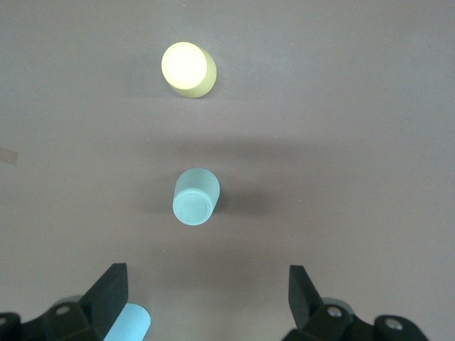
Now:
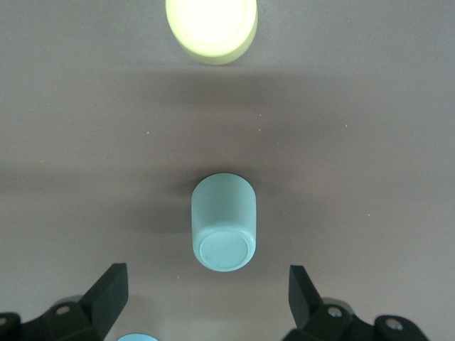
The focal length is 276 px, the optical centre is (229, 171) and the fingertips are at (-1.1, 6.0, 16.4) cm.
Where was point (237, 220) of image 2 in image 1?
[200, 188]
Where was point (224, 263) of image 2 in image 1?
[192, 217]
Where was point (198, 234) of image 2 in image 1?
[176, 197]
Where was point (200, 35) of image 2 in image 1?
[177, 79]
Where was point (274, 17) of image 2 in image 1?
[226, 71]
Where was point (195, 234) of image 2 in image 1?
[174, 197]
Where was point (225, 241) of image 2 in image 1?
[192, 201]
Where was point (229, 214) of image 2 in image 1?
[196, 185]
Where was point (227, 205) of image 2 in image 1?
[196, 181]
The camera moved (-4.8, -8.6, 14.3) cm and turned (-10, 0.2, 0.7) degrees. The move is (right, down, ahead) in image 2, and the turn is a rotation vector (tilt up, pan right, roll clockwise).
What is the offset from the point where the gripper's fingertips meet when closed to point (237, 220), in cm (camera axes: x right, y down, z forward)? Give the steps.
Match in image 1: (200, 188)
Lens distortion: small
Corrected for the turn = (200, 188) rotated by (10, -0.2, -0.7) degrees = (199, 140)
Parallax in y = 140 - 220 = -80 px
Pixels from centre = 140 - 171 = -31 px
Depth = (focal length * move down - pixels from centre * move ahead) / parallax = (276 * (-8.6) - (-31) * 14.3) / (-80) = (-2373.6 - (-443.3)) / (-80) = -1930.3 / (-80) = 24.1 cm
Right of the camera = (x - centre x) * depth / focal length = (237 - 229) * 24.1 / 276 = 0.7 cm
Down from the camera = (y - centre y) * depth / focal length = (220 - 171) * 24.1 / 276 = 4.3 cm
From the fingertips = (right, down, depth) - fingertips = (0.7, 4.3, 24.1) - (-1.1, 6.0, 16.4) = (1.8, -1.7, 7.7) cm
Would the fingertips close on that exact spot? no
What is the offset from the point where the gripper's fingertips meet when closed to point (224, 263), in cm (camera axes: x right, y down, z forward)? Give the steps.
Match in image 1: (192, 217)
Lens distortion: small
Corrected for the turn = (192, 217) rotated by (10, -0.2, -0.7) degrees = (192, 169)
Parallax in y = 169 - 263 = -94 px
Pixels from centre = 169 - 171 = -2 px
Depth = (focal length * move down - pixels from centre * move ahead) / parallax = (276 * (-8.6) - (-2) * 14.3) / (-94) = (-2373.6 - (-28.6)) / (-94) = -2345 / (-94) = 24.9 cm
Right of the camera = (x - centre x) * depth / focal length = (224 - 229) * 24.9 / 276 = -0.5 cm
Down from the camera = (y - centre y) * depth / focal length = (263 - 171) * 24.9 / 276 = 8.3 cm
From the fingertips = (right, down, depth) - fingertips = (-0.5, 8.3, 24.9) - (-1.1, 6.0, 16.4) = (0.6, 2.3, 8.5) cm
Would the fingertips close on that exact spot? no
